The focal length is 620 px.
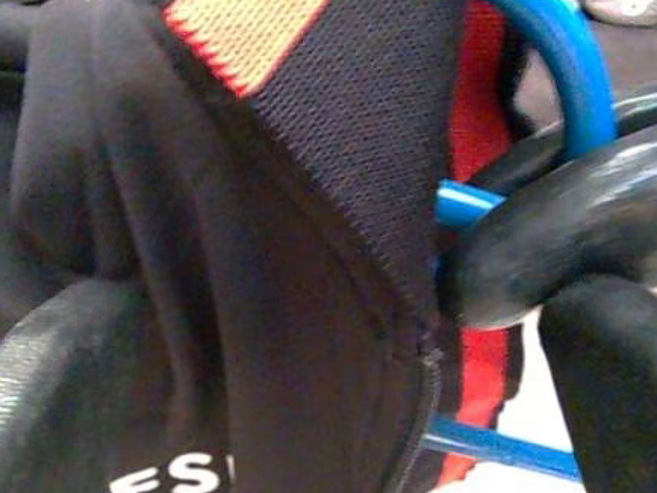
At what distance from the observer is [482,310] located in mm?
91

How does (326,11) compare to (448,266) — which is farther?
(448,266)

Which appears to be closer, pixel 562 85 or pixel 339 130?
pixel 339 130

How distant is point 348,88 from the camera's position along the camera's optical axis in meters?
0.071

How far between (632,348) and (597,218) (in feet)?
0.062

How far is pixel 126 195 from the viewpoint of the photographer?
88mm

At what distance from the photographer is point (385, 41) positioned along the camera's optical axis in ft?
0.237

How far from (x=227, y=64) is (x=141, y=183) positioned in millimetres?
27

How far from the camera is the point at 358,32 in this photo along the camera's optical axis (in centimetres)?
7.1

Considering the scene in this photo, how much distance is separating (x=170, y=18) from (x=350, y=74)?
0.070ft

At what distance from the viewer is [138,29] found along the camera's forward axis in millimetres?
76

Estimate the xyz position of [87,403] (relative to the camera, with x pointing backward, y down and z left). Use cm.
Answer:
(-7.2, 1.9, 2.9)

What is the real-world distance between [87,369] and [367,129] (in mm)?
44

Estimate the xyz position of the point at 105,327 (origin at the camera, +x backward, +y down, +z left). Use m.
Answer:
(-0.082, 0.011, 0.030)

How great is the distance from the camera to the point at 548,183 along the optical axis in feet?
0.291

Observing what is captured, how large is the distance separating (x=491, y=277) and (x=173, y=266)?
1.88 inches

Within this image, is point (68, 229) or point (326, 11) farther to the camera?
point (68, 229)

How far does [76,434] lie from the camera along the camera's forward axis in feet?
0.224

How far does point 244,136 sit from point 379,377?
0.045 m

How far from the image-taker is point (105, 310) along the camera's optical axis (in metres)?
0.085

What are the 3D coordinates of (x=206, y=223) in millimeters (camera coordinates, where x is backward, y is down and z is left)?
(-87, -3, 17)
